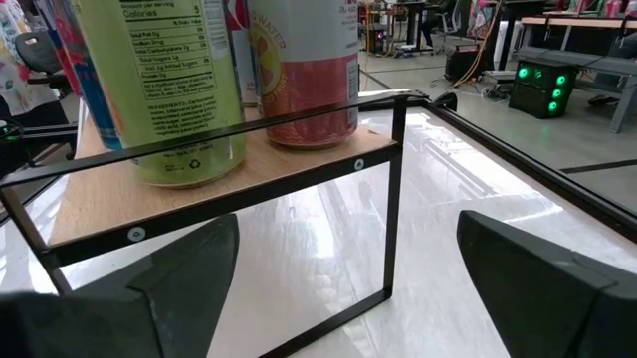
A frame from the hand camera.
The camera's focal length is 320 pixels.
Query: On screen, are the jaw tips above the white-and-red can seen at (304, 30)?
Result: No.
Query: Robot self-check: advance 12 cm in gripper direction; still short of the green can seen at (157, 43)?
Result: No
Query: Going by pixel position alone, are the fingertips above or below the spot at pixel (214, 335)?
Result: In the 2D image, the fingertips are above the spot at pixel (214, 335).
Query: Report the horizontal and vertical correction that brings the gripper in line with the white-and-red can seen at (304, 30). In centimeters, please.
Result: I'd say 1.8 cm left and 6.9 cm up.
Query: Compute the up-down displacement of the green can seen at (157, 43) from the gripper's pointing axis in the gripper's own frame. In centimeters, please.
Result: A correction of 6.2 cm up.
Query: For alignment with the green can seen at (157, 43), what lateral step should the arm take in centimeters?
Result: Something like 8.0 cm left.
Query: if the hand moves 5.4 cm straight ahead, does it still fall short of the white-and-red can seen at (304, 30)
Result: Yes
